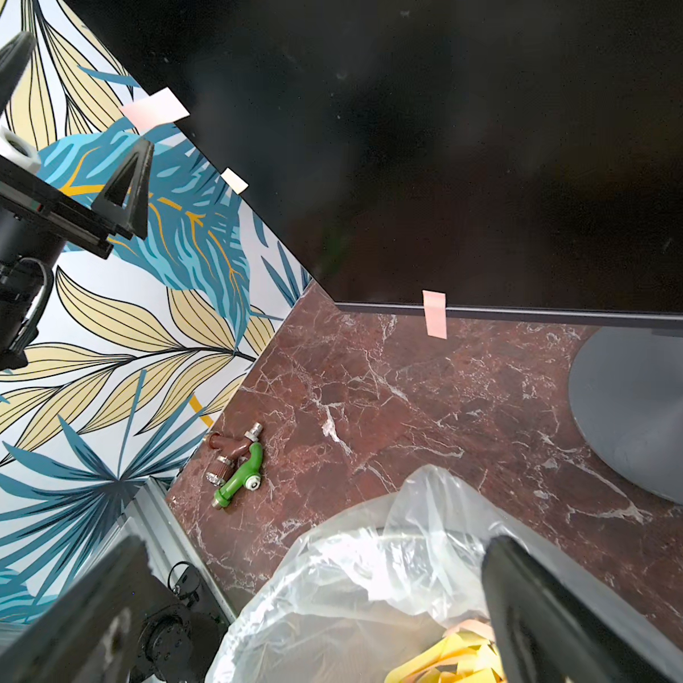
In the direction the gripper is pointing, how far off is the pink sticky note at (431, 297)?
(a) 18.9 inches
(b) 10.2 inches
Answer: b
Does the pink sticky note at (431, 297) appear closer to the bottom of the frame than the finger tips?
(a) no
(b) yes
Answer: a
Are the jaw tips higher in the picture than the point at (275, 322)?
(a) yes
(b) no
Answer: b
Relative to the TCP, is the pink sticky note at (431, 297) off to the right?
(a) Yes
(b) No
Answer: a
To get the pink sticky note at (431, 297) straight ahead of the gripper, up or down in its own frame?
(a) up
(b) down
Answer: b
